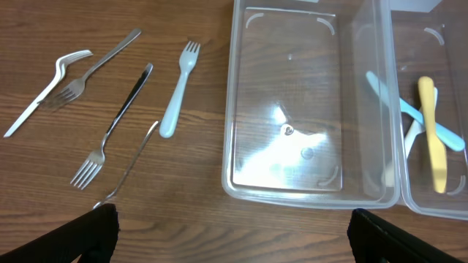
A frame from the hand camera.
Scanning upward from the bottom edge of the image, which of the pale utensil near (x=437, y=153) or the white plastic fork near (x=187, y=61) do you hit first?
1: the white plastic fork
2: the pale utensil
2

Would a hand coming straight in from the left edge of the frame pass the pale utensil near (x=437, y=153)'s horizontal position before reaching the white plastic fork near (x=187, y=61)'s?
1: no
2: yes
1

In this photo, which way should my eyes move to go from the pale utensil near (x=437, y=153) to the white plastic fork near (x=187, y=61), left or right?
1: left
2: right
1

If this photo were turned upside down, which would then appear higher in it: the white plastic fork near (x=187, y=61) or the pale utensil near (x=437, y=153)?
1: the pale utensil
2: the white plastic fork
1

